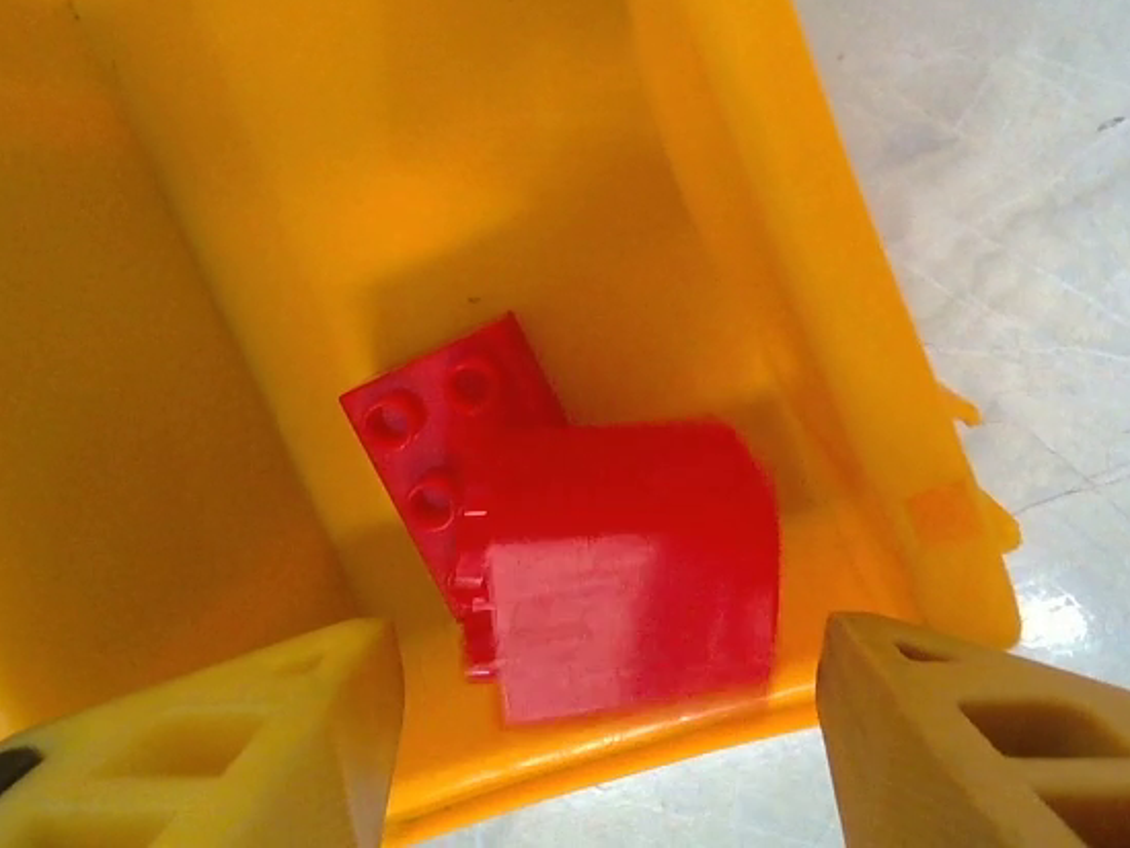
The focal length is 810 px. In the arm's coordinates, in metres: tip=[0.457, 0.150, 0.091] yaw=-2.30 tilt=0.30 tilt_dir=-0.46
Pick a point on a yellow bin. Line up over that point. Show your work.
Yellow bin: pixel (290, 120)
Going straight down, the gripper lands at: (613, 615)
Error right in the image ≈ -0.065 m
Error up in the image ≈ 0.070 m
Image right, in the arm's axes = (cos(yaw), sin(yaw)) = (cos(-2.30), sin(-2.30)) = (-0.666, -0.746)
Image up, in the arm's axes = (-sin(yaw), cos(yaw)) = (0.746, -0.666)
Move = error right × image right + error up × image up = -0.065 × (-0.666, -0.746) + 0.070 × (0.746, -0.666) = (0.096, 0.002) m
Goal = tip + move = (0.457, 0.150) + (0.096, 0.002) = (0.553, 0.152) m
Distance to move = √(0.096² + 0.002²) = 0.096 m
Lined up already (within 0.02 m)? 0.096 ≥ 0.02, so no
